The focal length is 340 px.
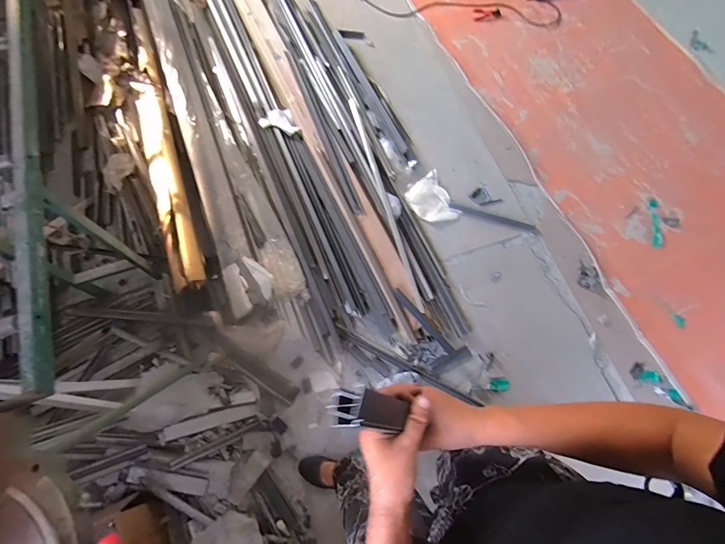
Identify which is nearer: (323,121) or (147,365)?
(147,365)

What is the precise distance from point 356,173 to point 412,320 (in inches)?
30.45

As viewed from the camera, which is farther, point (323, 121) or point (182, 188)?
point (323, 121)

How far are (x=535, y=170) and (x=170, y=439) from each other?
199.7 cm

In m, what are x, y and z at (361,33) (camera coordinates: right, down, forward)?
(-0.005, -1.425, 2.054)

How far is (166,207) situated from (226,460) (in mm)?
1061

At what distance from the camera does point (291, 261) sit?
149.9 centimetres

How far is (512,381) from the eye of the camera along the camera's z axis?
1.388 meters

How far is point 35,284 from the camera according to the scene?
2.534 ft

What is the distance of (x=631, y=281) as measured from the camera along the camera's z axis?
1487 mm

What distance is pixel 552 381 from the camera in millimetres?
1384

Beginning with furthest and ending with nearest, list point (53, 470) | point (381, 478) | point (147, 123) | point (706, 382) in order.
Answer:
1. point (147, 123)
2. point (706, 382)
3. point (53, 470)
4. point (381, 478)

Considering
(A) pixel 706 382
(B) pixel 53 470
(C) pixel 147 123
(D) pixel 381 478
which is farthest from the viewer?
(C) pixel 147 123

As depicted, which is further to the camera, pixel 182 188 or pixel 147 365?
pixel 182 188

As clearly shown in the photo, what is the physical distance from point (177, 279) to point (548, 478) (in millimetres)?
1358

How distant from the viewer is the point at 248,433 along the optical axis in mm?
1287

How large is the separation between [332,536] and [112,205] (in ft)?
5.396

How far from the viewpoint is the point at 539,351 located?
143.3cm

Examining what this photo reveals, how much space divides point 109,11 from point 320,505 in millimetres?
2854

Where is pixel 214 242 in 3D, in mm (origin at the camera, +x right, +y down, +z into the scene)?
(-638, -126, 1482)

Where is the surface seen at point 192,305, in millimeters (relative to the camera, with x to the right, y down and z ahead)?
(-679, 134, 1376)

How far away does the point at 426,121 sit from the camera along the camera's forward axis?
6.403 feet

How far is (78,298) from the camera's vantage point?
4.700 feet
